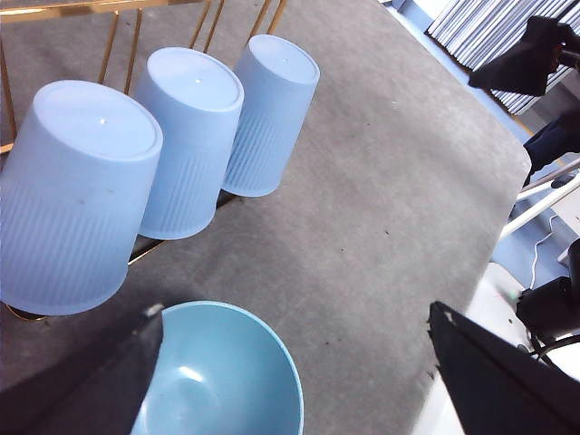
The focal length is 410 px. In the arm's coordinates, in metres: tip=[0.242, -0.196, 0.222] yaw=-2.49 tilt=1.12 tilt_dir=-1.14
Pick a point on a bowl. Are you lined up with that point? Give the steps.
Bowl: pixel (227, 380)
Where the gripper would land if lowered straight down: below the image
Error right in the image ~ 0.029 m
Error up in the image ~ 0.047 m
Image right, in the arm's axes = (cos(yaw), sin(yaw)) = (cos(-2.49), sin(-2.49)) = (-0.795, -0.606)
Image up, in the arm's axes = (-sin(yaw), cos(yaw)) = (0.606, -0.795)
Move = error right * image right + error up * image up = 0.029 * (-0.795, -0.606) + 0.047 * (0.606, -0.795) = (0.005, -0.055) m
Goal = tip + move = (0.242, -0.196) + (0.005, -0.055) = (0.247, -0.251) m
Distance to move = sqrt(0.005**2 + (-0.055)**2) = 0.055 m
Lined up (within 0.02 m)? 0.055 >= 0.02, so no
